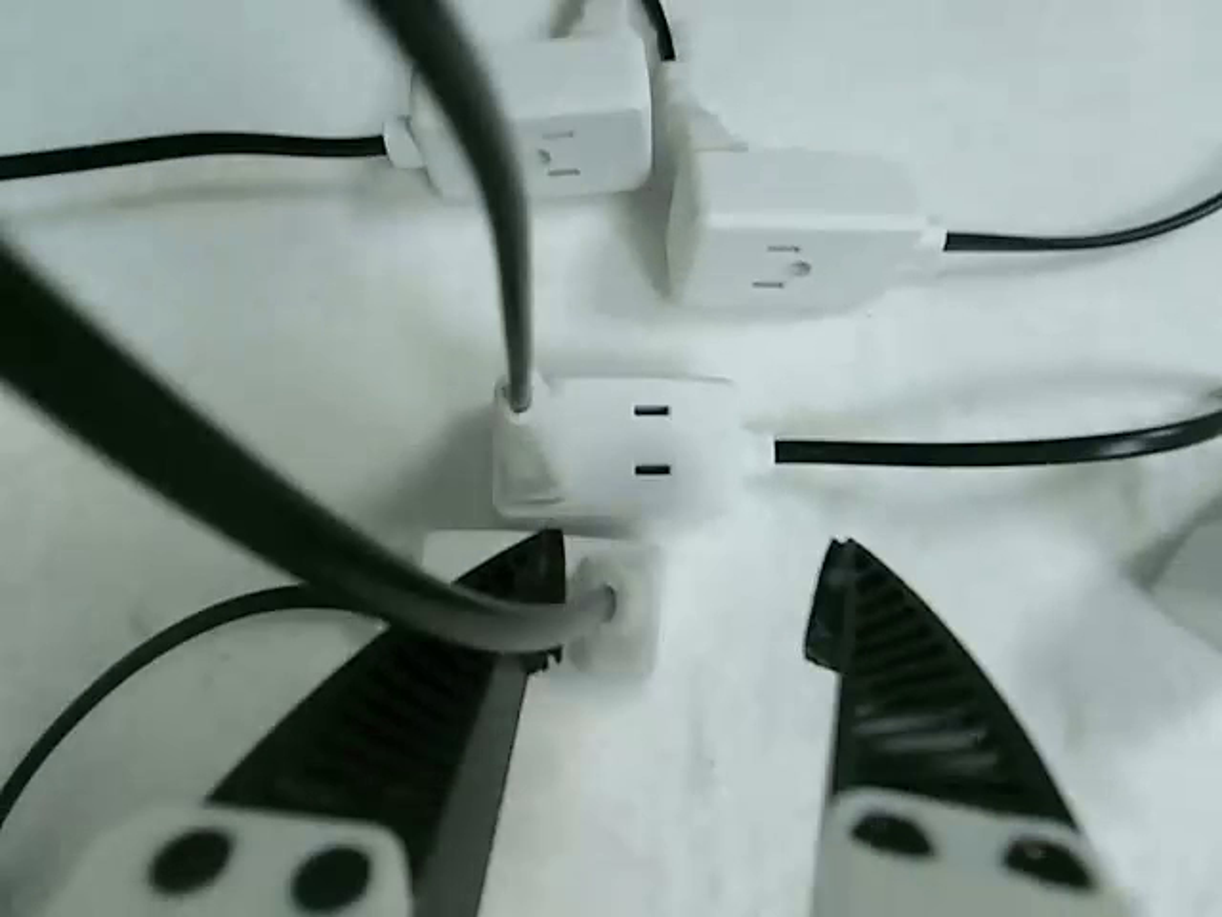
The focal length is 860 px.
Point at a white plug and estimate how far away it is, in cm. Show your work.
Location: (774, 228)
Endpoints: (674, 185), (913, 190)
Apparent size = sqrt((913 - 674)**2 + (190 - 185)**2) = 239 px
True size ~ 5.0 cm
Distance = focal length * true size / apparent size = 860 * 5.0 / 239 = 18.0 cm
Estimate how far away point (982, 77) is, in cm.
22.2
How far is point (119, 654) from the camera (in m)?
0.180
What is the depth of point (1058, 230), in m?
0.211
